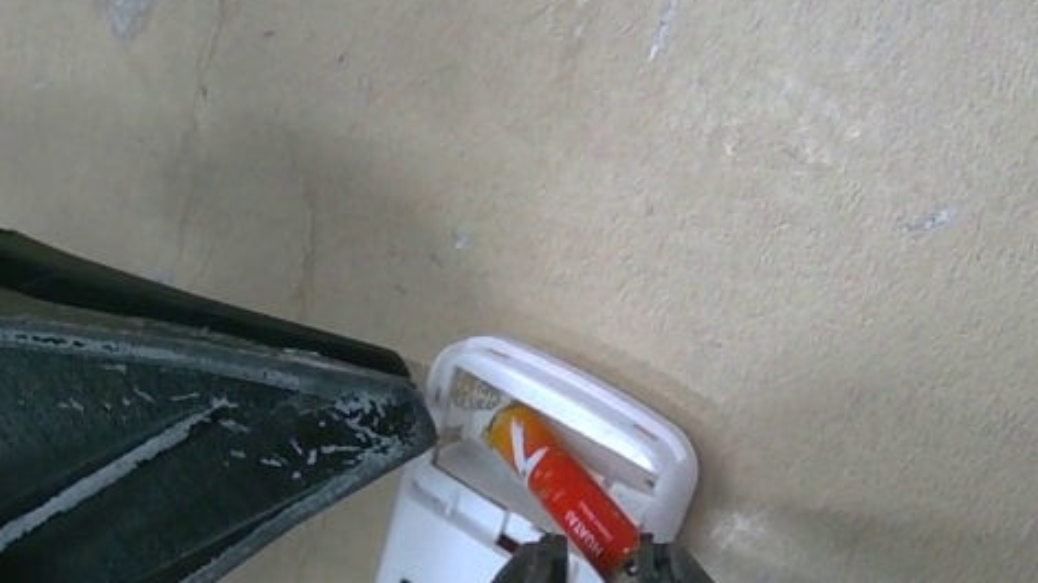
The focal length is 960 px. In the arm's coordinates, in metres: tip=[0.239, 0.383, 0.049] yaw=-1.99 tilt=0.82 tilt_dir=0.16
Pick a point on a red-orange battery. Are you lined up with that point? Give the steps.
Red-orange battery: pixel (601, 531)
Spot straight below the gripper: (632, 538)
Gap right in the image: about -0.006 m
Gap up in the image: about 0.001 m
Image right, in the arm's axes = (cos(yaw), sin(yaw)) = (cos(-1.99), sin(-1.99)) = (-0.407, -0.913)
Image up, in the arm's axes = (-sin(yaw), cos(yaw)) = (0.913, -0.407)
Move = gap right * image right + gap up * image up = -0.006 * (-0.407, -0.913) + 0.001 * (0.913, -0.407) = (0.003, 0.005) m
Goal = tip + move = (0.239, 0.383) + (0.003, 0.005) = (0.242, 0.388) m
Distance to move = sqrt(0.003^2 + 0.005^2) = 0.006 m
Lined up (within 0.02 m)? 0.006 < 0.02, so yes
